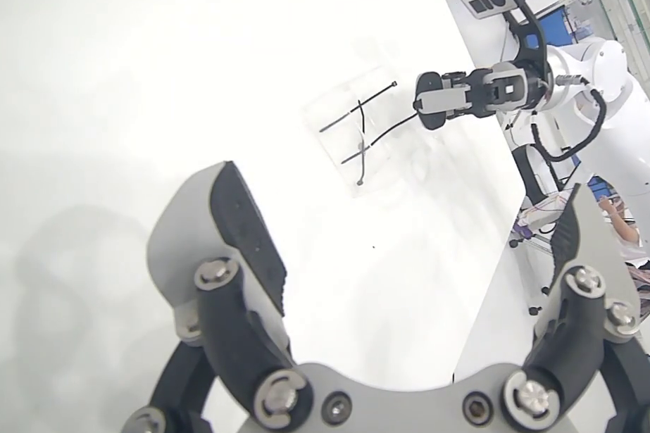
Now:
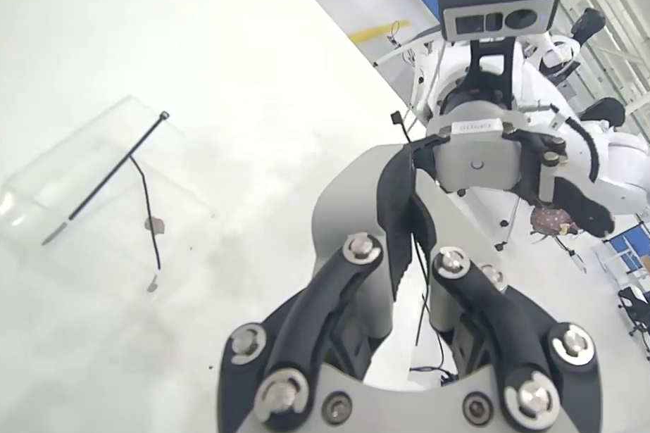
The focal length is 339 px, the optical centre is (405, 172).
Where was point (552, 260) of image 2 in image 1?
hidden
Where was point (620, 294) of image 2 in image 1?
hidden
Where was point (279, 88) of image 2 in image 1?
hidden
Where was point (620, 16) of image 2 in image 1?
out of view
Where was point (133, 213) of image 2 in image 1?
[353, 138]
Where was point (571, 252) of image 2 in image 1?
hidden
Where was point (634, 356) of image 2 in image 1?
out of view
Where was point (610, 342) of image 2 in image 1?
out of view
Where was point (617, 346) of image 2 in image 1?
out of view
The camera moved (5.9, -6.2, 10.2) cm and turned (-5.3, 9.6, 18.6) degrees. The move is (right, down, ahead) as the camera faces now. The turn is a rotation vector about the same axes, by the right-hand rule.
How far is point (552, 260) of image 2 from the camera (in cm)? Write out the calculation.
In image 1: hidden, so can't triangulate
Depth ≈ 349.6 cm
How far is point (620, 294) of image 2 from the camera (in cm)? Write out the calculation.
In image 1: hidden, so can't triangulate
Depth ≈ 437.6 cm
